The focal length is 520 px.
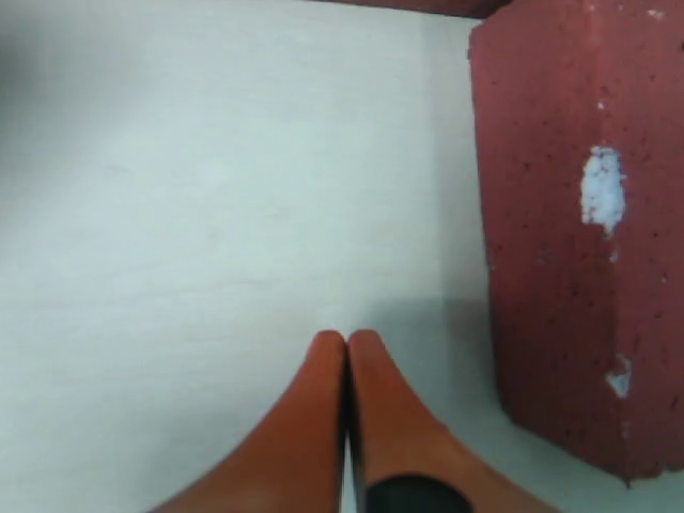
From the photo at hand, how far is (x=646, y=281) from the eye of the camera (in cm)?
11.6

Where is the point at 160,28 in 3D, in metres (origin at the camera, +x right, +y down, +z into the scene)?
(-0.044, -0.050, 0.129)

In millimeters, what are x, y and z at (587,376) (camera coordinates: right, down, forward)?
(56, 33, 121)

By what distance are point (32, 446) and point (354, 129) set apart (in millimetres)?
110

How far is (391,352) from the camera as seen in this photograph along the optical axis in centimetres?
14.9

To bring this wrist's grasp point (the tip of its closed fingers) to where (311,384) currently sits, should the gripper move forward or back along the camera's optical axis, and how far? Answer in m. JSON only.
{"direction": "back", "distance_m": 0.028}

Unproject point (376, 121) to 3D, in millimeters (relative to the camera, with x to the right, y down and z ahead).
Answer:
(10, -31, 148)

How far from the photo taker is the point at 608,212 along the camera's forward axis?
0.373 feet

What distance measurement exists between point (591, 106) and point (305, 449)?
9.1 centimetres

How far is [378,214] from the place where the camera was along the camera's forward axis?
148mm

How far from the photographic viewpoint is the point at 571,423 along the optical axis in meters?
0.128

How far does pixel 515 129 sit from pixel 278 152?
0.062 meters

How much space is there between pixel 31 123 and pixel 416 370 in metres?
0.116

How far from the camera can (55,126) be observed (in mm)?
122

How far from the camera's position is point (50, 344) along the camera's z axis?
122mm

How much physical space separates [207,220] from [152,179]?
1.6 centimetres

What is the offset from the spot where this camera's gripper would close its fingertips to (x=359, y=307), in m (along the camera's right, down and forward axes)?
(0.004, -0.011, 0.026)

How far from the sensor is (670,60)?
119mm

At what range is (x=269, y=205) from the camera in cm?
13.8

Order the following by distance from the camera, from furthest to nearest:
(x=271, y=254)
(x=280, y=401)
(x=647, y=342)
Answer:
(x=271, y=254), (x=647, y=342), (x=280, y=401)

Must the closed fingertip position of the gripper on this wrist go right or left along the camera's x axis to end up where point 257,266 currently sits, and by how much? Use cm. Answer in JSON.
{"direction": "left", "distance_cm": 2.4}

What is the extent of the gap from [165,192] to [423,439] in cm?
8.7

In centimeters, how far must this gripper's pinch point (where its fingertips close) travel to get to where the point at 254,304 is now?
3.2

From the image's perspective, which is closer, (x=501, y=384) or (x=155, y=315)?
(x=155, y=315)

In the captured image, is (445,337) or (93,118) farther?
(445,337)

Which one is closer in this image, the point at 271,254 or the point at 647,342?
the point at 647,342

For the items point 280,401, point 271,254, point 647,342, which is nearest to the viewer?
point 280,401
